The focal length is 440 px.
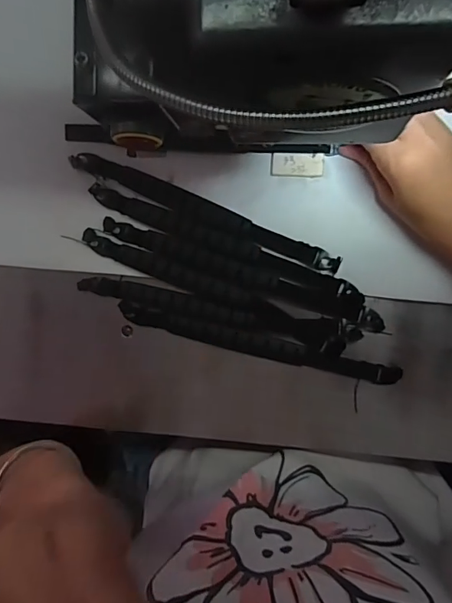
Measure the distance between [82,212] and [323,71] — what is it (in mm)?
273

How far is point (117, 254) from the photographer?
1.216ft

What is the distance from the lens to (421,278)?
0.335 m

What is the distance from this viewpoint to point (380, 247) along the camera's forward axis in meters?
0.340

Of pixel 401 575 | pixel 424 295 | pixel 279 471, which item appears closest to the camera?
pixel 401 575

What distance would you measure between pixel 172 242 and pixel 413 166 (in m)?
0.185

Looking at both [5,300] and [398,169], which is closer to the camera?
[398,169]

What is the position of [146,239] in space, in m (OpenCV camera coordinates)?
(-0.066, -0.051, 0.366)

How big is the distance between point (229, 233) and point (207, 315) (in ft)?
0.224

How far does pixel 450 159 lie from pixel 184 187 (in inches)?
7.58

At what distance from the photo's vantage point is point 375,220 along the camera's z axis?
0.340m

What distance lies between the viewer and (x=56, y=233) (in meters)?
0.374

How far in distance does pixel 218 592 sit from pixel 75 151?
0.335 meters

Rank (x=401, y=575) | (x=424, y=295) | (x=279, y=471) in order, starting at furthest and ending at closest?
(x=279, y=471) > (x=424, y=295) > (x=401, y=575)

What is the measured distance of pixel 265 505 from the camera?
33.3 cm

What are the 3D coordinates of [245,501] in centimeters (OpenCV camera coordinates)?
(1.5, 14.9, 33.0)

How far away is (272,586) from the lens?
0.251 m

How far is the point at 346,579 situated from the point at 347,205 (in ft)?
0.828

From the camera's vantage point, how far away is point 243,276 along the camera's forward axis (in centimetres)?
35.1

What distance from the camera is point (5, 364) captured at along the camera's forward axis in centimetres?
40.1

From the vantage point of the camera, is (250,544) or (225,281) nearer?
(250,544)

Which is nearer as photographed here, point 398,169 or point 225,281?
point 398,169

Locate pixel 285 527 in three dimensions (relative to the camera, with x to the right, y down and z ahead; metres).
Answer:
(0.043, 0.163, 0.319)
